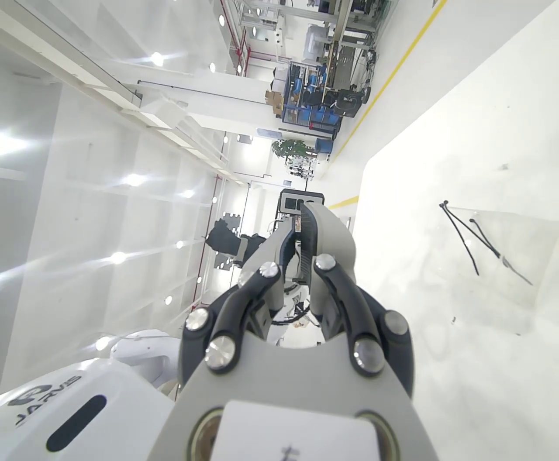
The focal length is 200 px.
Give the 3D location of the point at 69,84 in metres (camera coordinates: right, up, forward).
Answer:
(-3.703, 2.149, 3.145)

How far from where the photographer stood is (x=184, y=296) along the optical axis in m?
6.449

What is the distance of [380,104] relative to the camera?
2666 mm

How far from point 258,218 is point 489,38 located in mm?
7069

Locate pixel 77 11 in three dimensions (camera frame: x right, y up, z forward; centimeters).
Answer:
(-347.0, 323.9, 300.9)

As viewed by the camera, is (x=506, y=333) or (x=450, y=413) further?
(x=450, y=413)

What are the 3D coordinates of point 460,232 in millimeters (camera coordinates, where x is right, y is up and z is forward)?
(237, -24, 280)

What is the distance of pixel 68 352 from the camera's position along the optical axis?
11.393ft

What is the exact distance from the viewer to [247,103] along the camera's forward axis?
4.969 meters

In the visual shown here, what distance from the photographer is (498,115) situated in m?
0.260

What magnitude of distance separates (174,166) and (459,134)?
6.471 meters

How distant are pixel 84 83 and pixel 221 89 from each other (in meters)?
2.472

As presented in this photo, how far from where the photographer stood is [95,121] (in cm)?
357.8

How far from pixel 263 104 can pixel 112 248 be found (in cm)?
476.4

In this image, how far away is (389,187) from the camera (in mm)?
522

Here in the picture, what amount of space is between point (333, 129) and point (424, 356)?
557.1cm

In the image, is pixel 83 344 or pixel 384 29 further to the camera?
pixel 83 344

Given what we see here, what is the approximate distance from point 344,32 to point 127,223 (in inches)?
230.89

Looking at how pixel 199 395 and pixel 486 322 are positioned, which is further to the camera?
pixel 486 322

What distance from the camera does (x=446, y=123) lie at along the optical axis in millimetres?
359

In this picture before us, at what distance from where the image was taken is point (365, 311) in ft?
0.225

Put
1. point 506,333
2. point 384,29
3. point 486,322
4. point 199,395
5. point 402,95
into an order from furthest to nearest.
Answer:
point 384,29
point 402,95
point 486,322
point 506,333
point 199,395

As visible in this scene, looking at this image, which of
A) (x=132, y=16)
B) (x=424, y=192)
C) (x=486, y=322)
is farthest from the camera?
(x=132, y=16)
